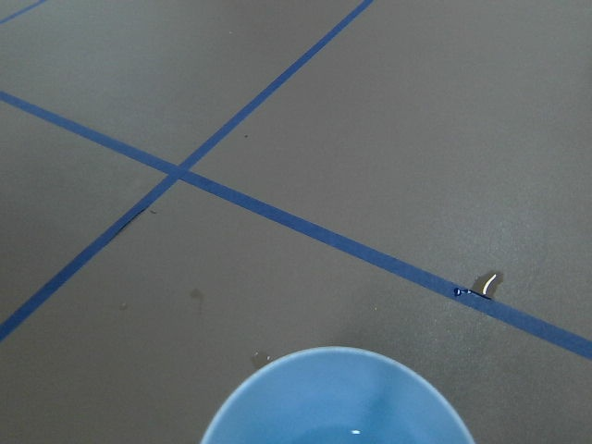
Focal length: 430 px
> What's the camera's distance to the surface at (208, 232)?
27.6 cm.
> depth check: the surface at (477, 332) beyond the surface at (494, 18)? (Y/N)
N.
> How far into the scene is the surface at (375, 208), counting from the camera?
27.6 cm.
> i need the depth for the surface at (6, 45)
48.5 cm.
